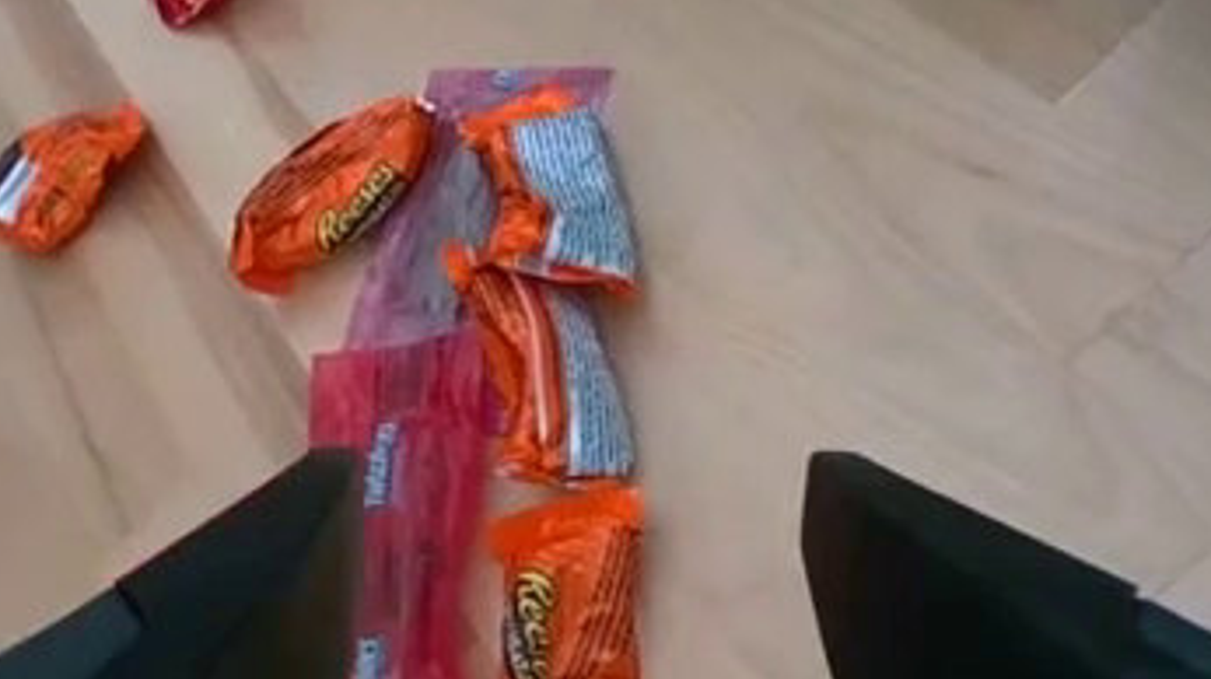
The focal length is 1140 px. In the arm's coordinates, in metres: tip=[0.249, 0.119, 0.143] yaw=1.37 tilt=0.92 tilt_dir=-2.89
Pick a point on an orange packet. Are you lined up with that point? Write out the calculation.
Orange packet: pixel (341, 180)
Where the gripper would land, going straight down: (910, 660)
Gap right in the image ≈ -0.138 m
Gap up in the image ≈ 0.142 m
Image right, in the arm's axes = (cos(yaw), sin(yaw)) = (cos(1.37), sin(1.37)) = (0.199, 0.980)
Image up, in the arm's axes = (-sin(yaw), cos(yaw)) = (-0.980, 0.199)
Move = gap right × image right + gap up × image up = -0.138 × (0.199, 0.980) + 0.142 × (-0.980, 0.199) = (-0.167, -0.107) m
New position = tip + move = (0.249, 0.119) + (-0.167, -0.107) = (0.082, 0.012) m
Length of the move = √((-0.167)² + (-0.107)²) = 0.198 m
Lined up (within 0.02 m)? 0.198 ≥ 0.02, so no
